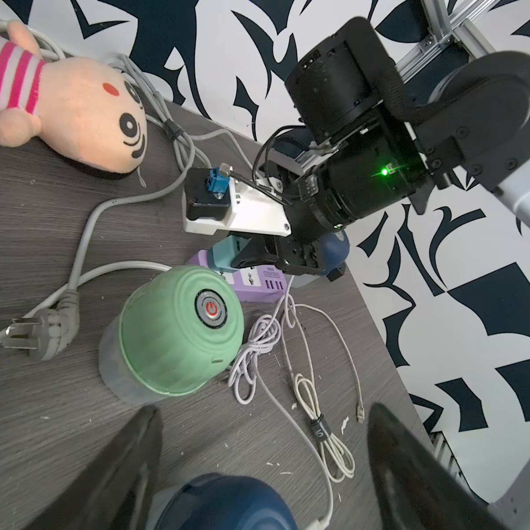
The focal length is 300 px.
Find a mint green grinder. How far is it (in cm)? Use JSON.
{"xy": [179, 335], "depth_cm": 19.1}
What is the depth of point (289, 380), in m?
0.411
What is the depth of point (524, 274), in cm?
58.2
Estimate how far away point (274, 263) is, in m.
0.294
